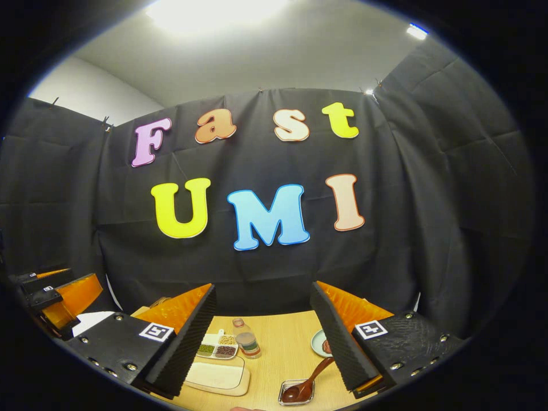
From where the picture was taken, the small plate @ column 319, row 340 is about 465 mm away.
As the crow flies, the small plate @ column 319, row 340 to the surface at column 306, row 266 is 438 mm.
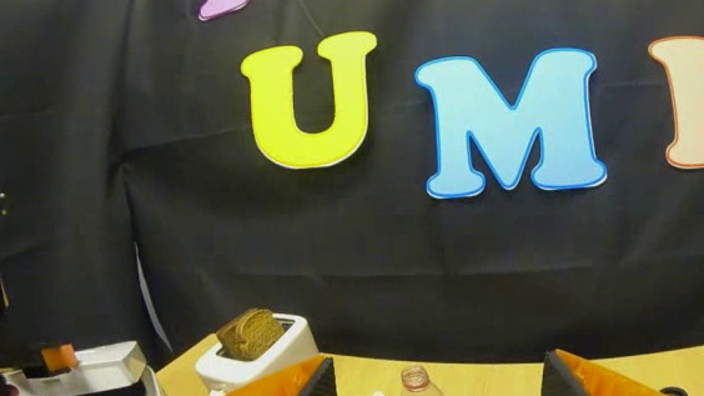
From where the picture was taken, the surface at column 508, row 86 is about 744 mm away.
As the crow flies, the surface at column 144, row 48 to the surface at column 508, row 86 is 950 mm.
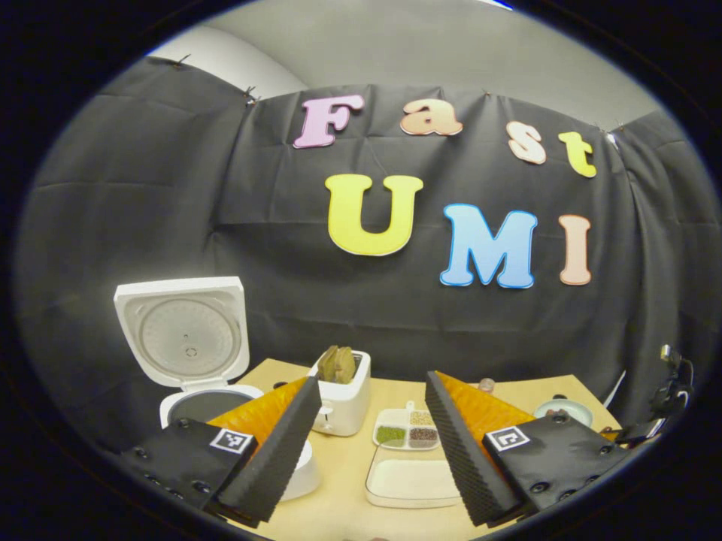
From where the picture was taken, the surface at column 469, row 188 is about 782 mm away.
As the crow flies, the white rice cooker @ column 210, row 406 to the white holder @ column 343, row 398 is 319 mm.
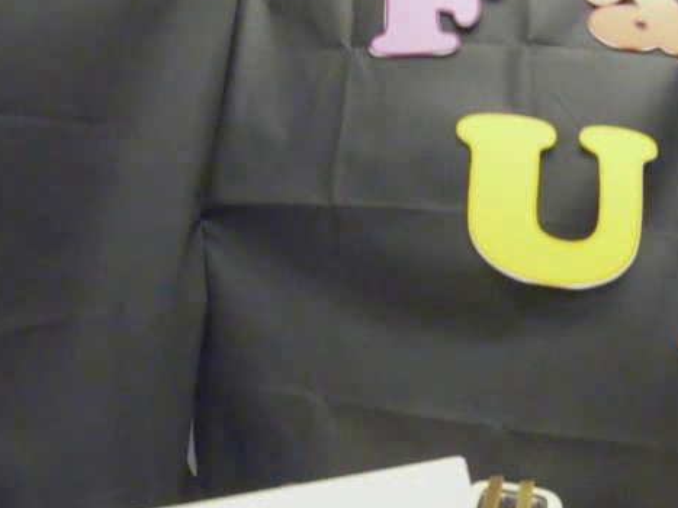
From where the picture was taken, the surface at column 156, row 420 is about 846 mm away.
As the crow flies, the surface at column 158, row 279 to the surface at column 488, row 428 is 726 mm.
